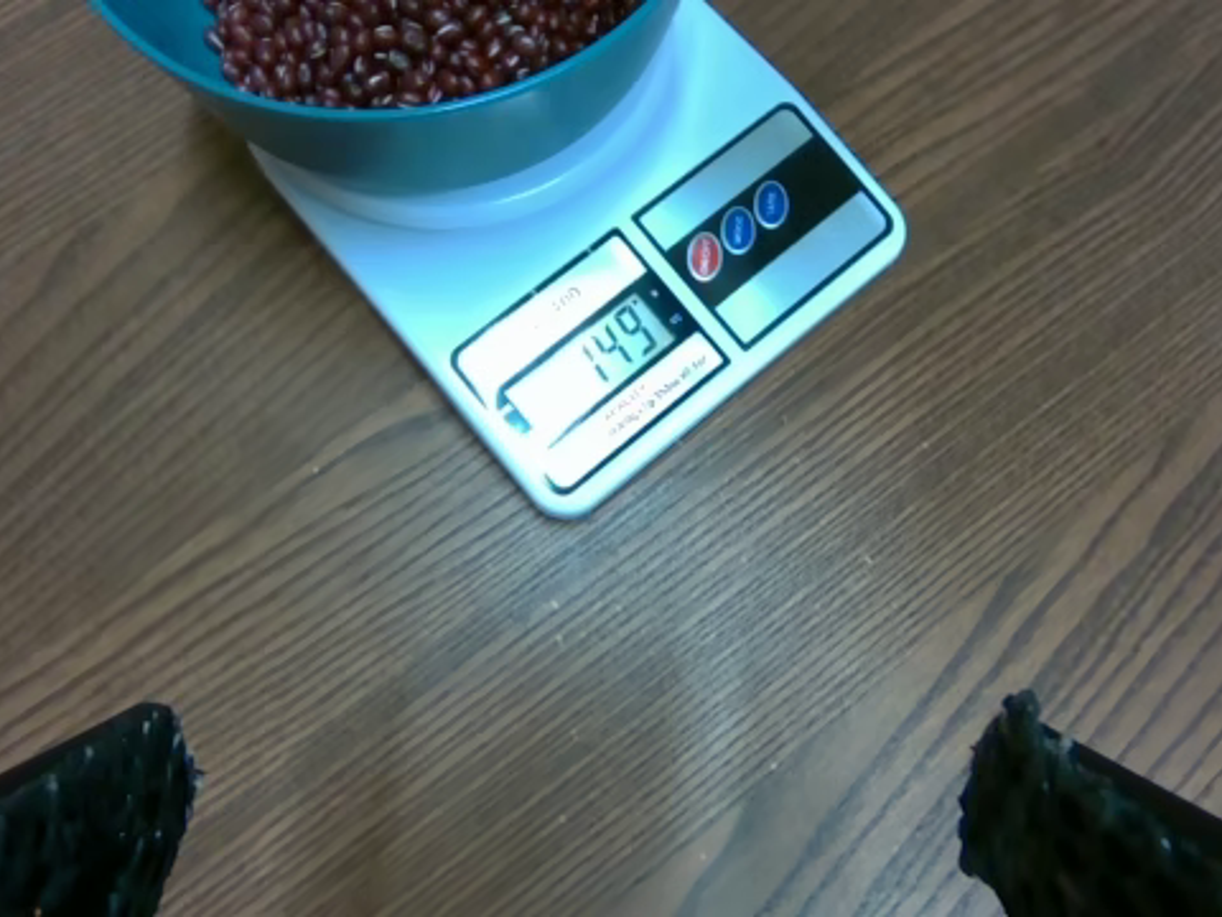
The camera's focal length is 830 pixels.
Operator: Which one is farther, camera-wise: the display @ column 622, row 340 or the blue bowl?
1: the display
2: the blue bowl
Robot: 1
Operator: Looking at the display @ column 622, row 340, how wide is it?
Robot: 2.0 centimetres
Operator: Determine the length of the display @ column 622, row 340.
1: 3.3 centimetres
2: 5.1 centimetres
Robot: 2
